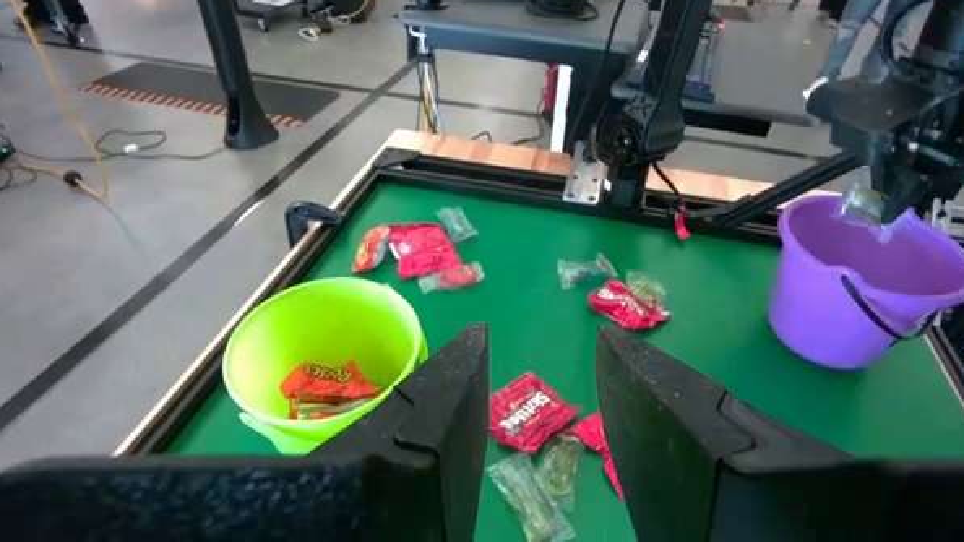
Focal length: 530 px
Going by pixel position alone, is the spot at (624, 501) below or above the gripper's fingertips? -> Below
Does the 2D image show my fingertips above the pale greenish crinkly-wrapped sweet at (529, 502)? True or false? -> True
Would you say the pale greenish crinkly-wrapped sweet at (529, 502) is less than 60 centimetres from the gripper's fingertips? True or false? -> True
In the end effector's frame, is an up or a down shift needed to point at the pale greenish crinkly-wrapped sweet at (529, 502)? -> Down
